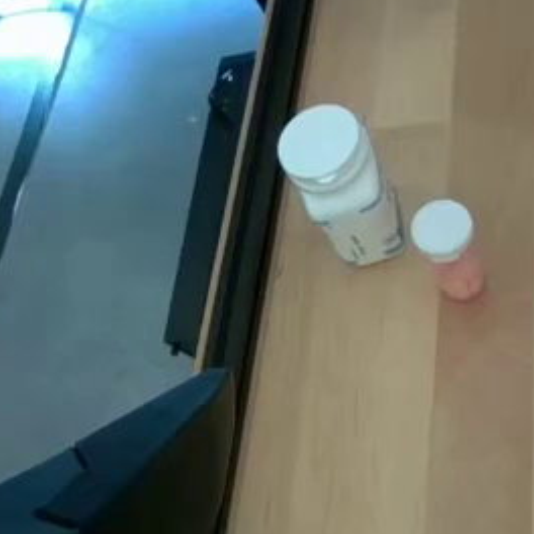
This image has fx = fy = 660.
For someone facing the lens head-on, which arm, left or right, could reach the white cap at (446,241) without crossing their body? left
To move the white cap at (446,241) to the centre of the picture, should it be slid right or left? left
